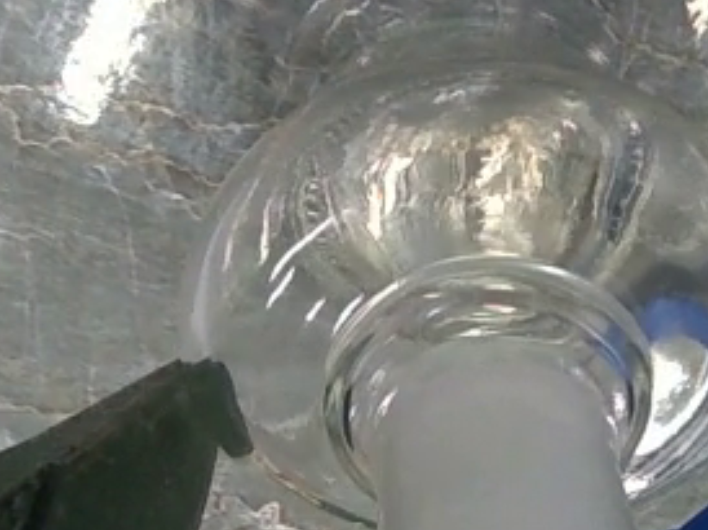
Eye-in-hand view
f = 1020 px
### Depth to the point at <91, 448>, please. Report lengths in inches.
About 4.3in

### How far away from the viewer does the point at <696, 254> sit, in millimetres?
About 128mm

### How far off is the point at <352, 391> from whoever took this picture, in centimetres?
About 12.8cm

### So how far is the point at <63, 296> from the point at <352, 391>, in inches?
About 3.2in

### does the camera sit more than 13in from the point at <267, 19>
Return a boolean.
False

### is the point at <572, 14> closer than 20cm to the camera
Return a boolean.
True

